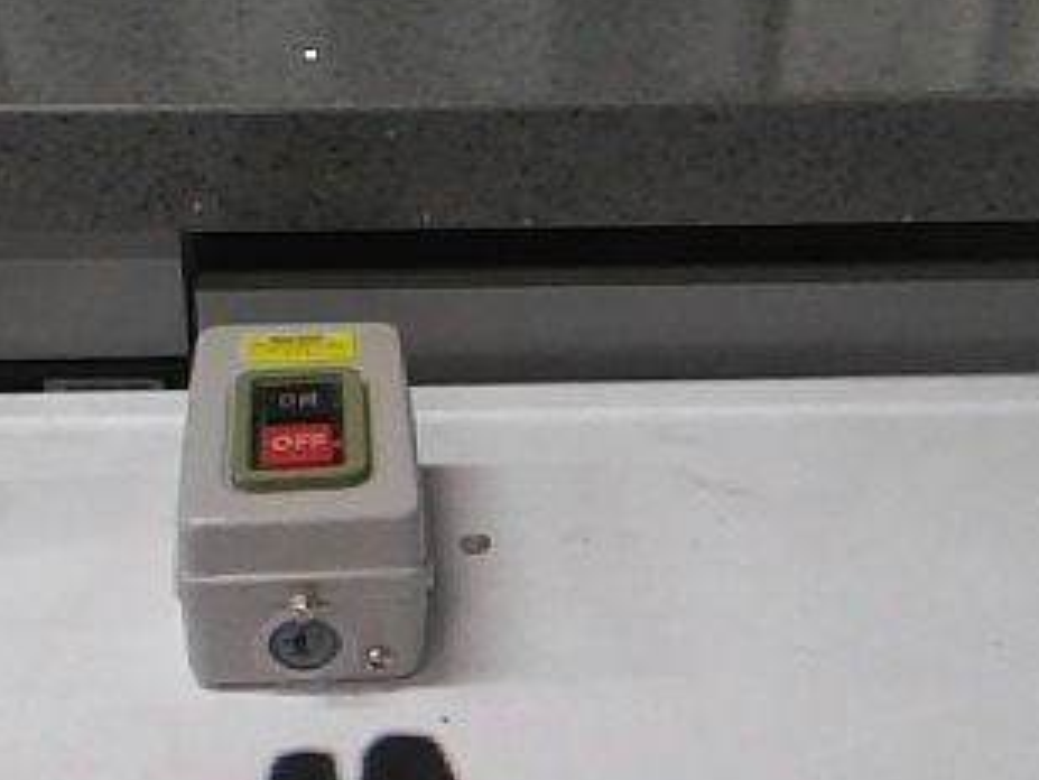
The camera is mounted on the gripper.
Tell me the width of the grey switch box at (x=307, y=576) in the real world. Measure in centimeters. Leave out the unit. 5.5
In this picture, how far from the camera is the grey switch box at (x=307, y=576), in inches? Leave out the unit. 14.8
